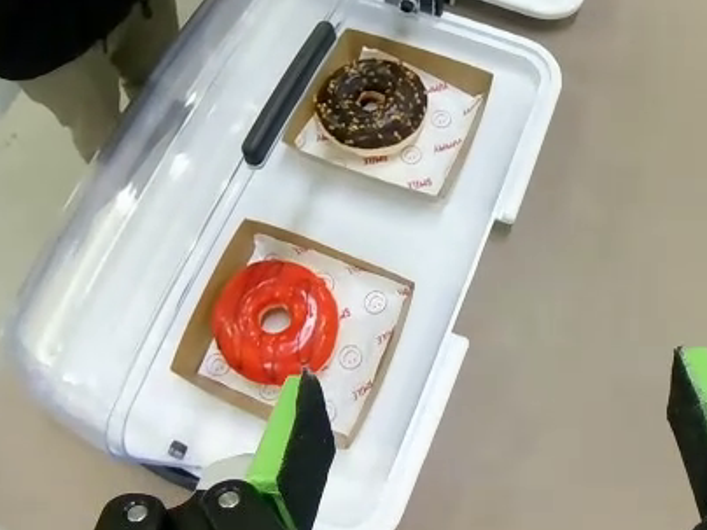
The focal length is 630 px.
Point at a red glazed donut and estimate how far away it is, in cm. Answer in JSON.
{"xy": [265, 357], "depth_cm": 42.2}
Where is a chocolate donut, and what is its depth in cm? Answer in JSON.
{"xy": [370, 107], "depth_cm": 52.4}
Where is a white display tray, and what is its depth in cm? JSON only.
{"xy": [420, 238], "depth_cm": 50.5}
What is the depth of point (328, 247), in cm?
47.5
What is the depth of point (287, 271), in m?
0.45
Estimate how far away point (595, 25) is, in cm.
67.2
